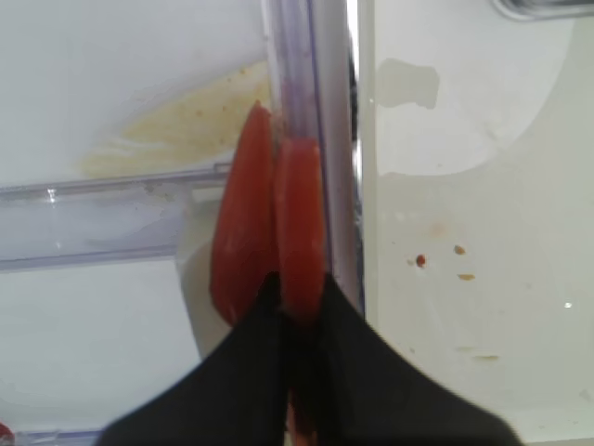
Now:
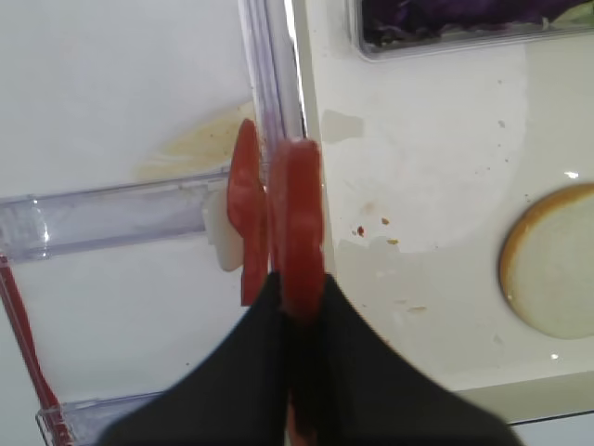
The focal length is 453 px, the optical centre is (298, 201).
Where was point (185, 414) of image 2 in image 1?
on the gripper
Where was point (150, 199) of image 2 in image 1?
[107, 204]
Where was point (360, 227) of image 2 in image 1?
[421, 255]
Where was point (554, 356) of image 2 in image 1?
out of view
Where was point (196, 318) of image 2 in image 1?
[180, 355]
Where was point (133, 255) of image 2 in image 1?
[87, 278]
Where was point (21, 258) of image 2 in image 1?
out of view
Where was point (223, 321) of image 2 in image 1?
hidden
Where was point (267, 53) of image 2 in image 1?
out of view
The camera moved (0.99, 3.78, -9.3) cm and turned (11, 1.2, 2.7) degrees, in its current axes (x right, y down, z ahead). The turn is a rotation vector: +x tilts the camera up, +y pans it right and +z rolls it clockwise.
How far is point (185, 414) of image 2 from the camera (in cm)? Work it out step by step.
Same point in image 1: it moves with the camera, so can't triangulate
Depth by eye ~ 5.8 cm
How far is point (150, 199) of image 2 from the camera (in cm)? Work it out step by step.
Same point in image 1: (107, 204)
Lens distortion: small
Corrected for the turn = (107, 204) rotated by (-11, -1.2, -2.7) degrees = (94, 302)
Disparity in y = 302 - 199 = 103 px
Pixels from centre = 302 - 201 = 101 px
Depth = (focal length * move down - pixels from centre * move ahead) / disparity = (453 * 3.78 - 101 * (-9.3)) / 103 = (1712.34 - (-939.3)) / 103 = 2651.64 / 103 = 25.7 cm
